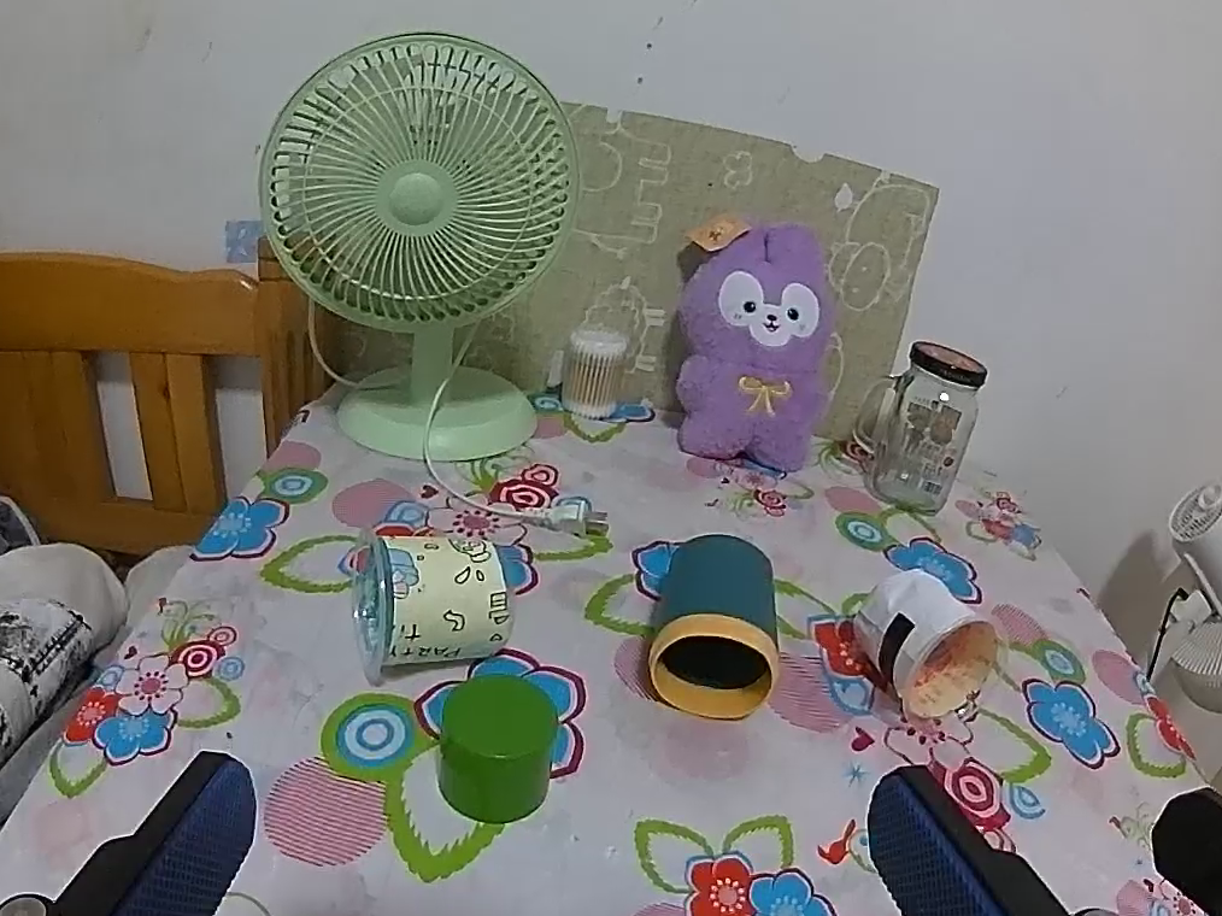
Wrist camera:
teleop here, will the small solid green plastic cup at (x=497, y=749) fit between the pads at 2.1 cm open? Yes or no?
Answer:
no
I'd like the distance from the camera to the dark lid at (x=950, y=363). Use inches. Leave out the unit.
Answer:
21.9
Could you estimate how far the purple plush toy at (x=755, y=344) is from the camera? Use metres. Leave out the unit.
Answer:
0.605
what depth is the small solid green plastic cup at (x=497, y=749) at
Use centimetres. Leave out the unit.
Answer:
29.7
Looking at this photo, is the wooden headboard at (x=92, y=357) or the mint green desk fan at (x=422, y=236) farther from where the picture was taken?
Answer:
wooden headboard
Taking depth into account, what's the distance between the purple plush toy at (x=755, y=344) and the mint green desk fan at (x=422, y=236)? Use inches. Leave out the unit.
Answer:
11.9
